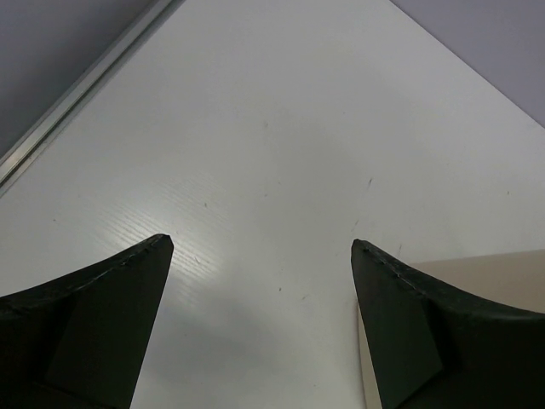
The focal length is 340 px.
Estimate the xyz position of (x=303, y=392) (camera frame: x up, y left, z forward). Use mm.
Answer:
(-184, -31, 330)

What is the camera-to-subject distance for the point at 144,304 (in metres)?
0.123

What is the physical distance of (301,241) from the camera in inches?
14.28

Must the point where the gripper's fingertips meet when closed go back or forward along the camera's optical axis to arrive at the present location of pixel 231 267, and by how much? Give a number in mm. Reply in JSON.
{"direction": "forward", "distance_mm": 186}

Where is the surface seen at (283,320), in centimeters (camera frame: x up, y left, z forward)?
(-11.5, -1.2, 34.0)

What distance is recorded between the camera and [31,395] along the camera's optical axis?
0.070 metres

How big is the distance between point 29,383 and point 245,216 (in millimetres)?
284

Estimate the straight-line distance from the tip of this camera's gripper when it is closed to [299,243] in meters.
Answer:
0.216

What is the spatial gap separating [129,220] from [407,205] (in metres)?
0.319

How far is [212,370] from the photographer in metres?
0.310

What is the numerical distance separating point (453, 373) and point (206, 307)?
28.1cm

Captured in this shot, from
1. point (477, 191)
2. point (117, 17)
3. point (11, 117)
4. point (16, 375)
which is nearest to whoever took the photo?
point (16, 375)

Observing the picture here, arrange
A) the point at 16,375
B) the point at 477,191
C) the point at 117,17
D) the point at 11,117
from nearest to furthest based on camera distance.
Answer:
the point at 16,375 → the point at 11,117 → the point at 117,17 → the point at 477,191

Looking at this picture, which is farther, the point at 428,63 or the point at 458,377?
the point at 428,63

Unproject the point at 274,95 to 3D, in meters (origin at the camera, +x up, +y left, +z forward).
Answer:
(0.130, -0.002, 0.390)

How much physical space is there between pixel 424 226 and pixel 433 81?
211 mm

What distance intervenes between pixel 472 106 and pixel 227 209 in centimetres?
39.1

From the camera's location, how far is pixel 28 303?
0.073m

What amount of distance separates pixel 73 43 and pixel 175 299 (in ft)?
0.897

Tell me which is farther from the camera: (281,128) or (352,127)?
(352,127)

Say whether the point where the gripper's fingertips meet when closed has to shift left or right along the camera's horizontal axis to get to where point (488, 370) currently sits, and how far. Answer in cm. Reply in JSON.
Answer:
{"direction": "right", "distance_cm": 4.4}

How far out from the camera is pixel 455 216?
432 millimetres

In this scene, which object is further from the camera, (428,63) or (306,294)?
(428,63)

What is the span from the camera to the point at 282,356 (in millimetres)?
332

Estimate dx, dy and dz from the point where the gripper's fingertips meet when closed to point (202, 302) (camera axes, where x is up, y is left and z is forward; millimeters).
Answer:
(-74, 61, 171)

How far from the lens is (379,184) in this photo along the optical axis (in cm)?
40.7

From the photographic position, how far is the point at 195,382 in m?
0.304
